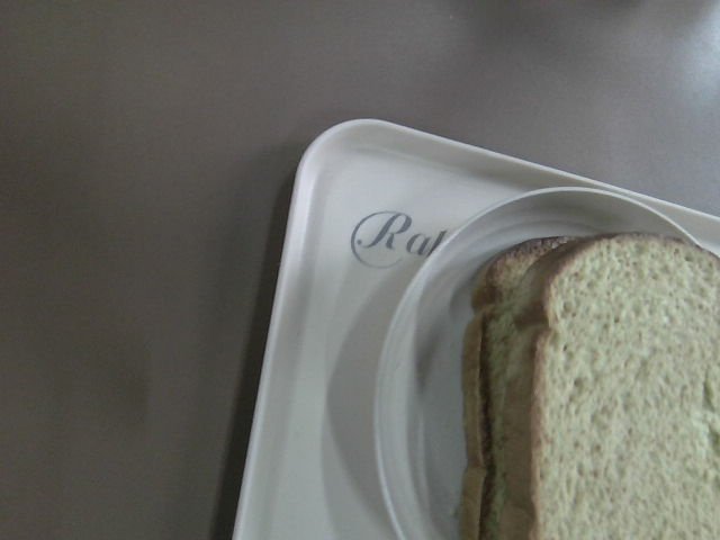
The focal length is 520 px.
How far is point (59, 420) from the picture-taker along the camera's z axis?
7.10 inches

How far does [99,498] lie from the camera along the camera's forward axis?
181 millimetres

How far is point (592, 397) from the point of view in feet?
0.600

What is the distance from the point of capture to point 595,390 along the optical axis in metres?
0.184

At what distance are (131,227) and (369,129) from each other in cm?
10.3

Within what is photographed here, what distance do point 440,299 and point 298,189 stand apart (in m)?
0.074

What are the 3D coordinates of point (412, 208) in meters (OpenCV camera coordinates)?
(0.023, -0.028, 0.230)

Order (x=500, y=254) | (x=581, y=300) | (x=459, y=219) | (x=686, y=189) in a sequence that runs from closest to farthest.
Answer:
1. (x=581, y=300)
2. (x=500, y=254)
3. (x=459, y=219)
4. (x=686, y=189)

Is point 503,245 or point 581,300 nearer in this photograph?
point 581,300

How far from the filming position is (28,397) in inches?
7.04

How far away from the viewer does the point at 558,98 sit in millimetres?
269

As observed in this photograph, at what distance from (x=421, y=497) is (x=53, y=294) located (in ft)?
0.516

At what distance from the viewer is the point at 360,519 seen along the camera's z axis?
0.204 meters

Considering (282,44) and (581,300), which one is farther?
(282,44)

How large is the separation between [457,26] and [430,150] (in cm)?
7.1

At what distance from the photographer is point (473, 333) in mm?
208

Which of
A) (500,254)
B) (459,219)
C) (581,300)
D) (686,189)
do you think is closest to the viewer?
(581,300)

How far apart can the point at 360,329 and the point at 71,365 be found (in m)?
0.107

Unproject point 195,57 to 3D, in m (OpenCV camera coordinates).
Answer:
(-0.067, -0.087, 0.212)

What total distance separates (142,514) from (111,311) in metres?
0.073

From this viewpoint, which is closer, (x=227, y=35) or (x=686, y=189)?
(x=227, y=35)

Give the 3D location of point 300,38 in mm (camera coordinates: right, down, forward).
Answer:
(-26, -102, 227)

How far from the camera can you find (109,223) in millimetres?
194
